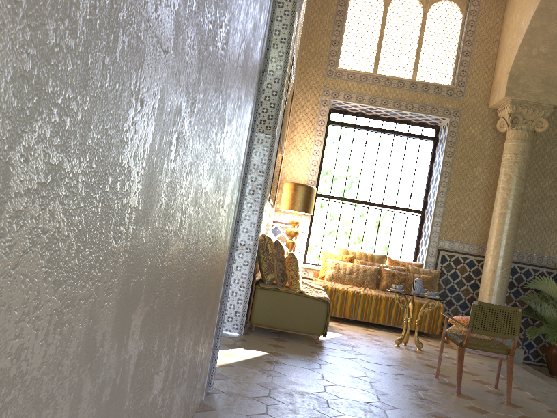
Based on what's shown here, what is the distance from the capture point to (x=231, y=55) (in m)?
3.82

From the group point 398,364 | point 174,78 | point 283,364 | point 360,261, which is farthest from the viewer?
point 360,261

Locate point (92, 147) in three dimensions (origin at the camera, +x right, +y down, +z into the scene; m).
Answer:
(-0.51, -0.17, 1.65)

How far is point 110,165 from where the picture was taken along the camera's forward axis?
5.99 feet

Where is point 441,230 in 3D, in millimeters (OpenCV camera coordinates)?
(3799, 506, 14146)

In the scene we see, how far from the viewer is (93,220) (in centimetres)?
175

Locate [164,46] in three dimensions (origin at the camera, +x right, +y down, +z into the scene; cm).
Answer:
(-41, -59, 223)

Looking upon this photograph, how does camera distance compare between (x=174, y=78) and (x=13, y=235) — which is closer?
(x=13, y=235)

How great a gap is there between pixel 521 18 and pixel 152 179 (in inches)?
497

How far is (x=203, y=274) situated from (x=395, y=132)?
11862 mm

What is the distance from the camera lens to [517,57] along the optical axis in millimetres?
12954

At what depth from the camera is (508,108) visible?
13253 mm

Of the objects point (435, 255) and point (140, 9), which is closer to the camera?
point (140, 9)

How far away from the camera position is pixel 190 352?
412 cm

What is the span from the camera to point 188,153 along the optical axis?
9.72 ft

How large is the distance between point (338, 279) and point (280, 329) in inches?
156

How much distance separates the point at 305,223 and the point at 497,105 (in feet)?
16.8

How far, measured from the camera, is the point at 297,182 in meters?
14.3

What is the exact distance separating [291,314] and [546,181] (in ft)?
25.9

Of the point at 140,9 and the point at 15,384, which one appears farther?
the point at 140,9

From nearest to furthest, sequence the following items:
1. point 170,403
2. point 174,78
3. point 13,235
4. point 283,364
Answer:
point 13,235, point 174,78, point 170,403, point 283,364

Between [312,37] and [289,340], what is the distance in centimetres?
791

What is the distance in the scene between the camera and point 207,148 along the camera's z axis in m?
3.49
